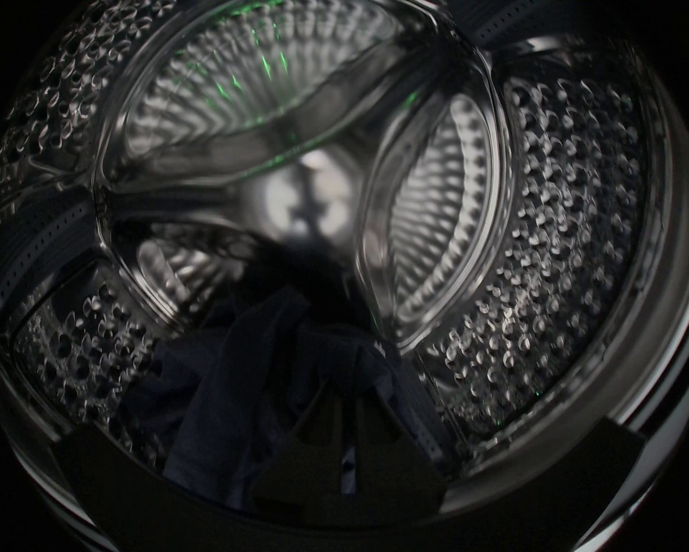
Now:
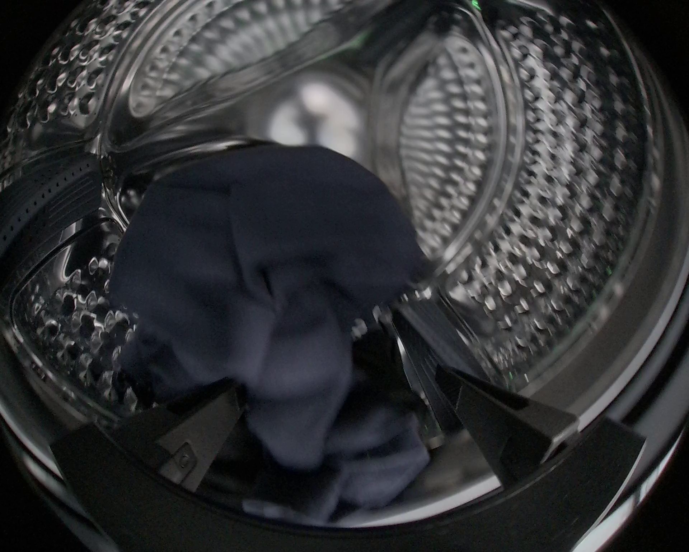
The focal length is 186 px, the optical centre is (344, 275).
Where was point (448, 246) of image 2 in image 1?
[428, 308]
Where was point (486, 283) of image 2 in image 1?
[461, 348]
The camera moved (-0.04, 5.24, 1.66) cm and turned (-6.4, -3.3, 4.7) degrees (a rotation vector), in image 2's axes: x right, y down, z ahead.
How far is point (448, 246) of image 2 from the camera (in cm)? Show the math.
In image 1: (428, 308)
Lens distortion: too large to triangulate
Estimated depth: about 24.5 cm
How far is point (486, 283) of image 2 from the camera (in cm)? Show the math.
In image 1: (461, 348)
Lens distortion: too large to triangulate
Estimated depth: about 20.6 cm
